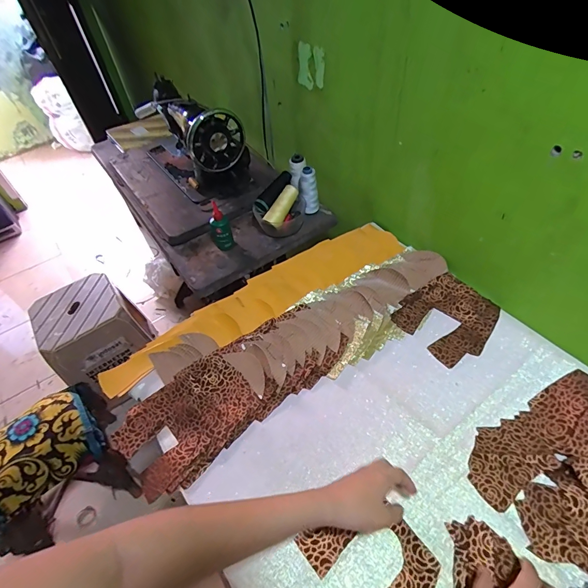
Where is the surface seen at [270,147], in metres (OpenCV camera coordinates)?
(-0.067, -0.430, 1.059)

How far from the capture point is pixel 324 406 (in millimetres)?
580

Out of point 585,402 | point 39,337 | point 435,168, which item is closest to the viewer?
point 585,402

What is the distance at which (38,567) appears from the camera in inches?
9.70

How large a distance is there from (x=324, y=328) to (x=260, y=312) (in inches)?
4.92

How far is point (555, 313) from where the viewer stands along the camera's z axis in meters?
0.587

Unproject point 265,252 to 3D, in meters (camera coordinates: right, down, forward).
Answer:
(-0.067, -0.097, 0.837)

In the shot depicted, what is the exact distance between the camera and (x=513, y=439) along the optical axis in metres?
0.513

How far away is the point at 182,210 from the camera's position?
3.053 feet

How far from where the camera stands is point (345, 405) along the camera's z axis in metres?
0.579

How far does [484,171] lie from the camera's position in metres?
0.571

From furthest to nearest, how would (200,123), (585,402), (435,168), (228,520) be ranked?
(200,123)
(435,168)
(585,402)
(228,520)

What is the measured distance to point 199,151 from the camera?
84.6 centimetres

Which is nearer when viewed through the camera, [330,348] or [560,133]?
[560,133]

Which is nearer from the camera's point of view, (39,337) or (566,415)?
(566,415)

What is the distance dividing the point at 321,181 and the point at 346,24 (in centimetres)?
34.1

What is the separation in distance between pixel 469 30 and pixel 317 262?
435 millimetres

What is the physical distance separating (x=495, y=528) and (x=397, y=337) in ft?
0.971

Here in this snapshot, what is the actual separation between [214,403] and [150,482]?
13.9 centimetres

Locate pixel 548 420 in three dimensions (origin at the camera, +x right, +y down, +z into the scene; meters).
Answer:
(0.366, 0.181, 0.519)

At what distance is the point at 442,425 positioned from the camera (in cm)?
53.9

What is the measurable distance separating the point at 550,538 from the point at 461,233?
46.9 cm

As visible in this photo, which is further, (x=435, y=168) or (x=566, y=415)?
(x=435, y=168)
